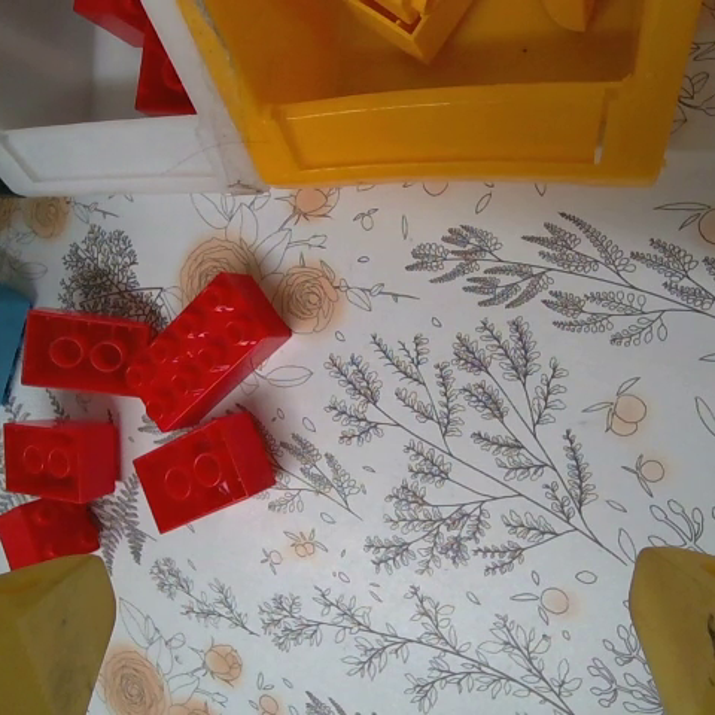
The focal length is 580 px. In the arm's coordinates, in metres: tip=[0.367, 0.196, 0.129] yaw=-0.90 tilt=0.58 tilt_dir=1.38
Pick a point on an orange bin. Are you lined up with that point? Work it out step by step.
Orange bin: at (450, 127)
Spot straight below the gripper: (499, 456)
Error right in the image ≈ -0.004 m
Error up in the image ≈ 0.098 m
Image right, in the arm's axes = (cos(yaw), sin(yaw)) = (cos(-0.90), sin(-0.90)) = (0.622, -0.783)
Image up, in the arm's axes = (-sin(yaw), cos(yaw)) = (0.783, 0.622)
Move = error right · image right + error up · image up = -0.004 · (0.622, -0.783) + 0.098 · (0.783, 0.622) = (0.074, 0.064) m
Target = tip + move = (0.367, 0.196) + (0.074, 0.064) = (0.441, 0.260) m
Length of the move = √(0.074² + 0.064²) = 0.098 m
Lined up (within 0.02 m)? 0.098 ≥ 0.02, so no
